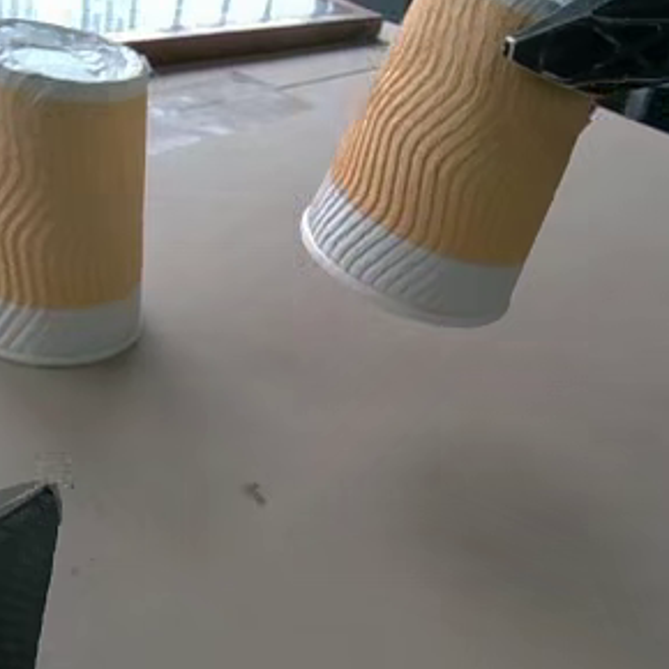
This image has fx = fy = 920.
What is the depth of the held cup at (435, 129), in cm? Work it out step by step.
Real span ≈ 5.9 cm
Opposite edges: (367, 100), (560, 183)
Span in the image = √((560 - 367)² + (183 - 100)²) = 210 px
Depth = focal length · real span / span in the image = 920 · 5.9 / 210 = 25.8 cm
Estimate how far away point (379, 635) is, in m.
0.222
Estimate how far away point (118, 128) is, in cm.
26.0
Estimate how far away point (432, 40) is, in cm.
23.4
